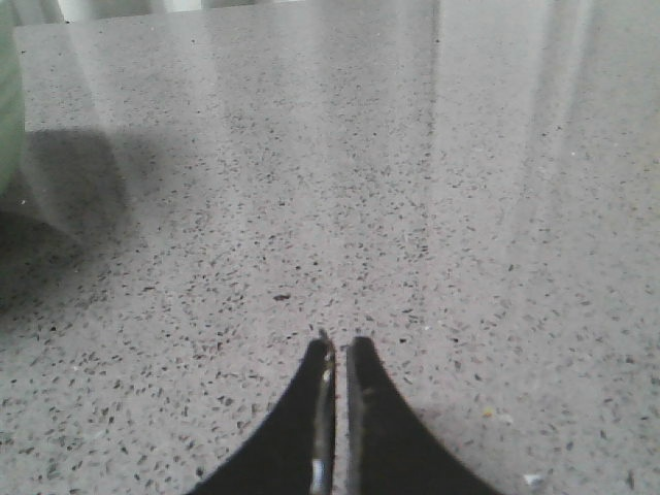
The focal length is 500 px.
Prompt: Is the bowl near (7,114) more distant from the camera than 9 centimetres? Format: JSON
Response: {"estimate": true}

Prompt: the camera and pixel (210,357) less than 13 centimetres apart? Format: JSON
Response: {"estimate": false}

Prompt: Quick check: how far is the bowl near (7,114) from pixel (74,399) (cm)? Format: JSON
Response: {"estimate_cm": 11.7}

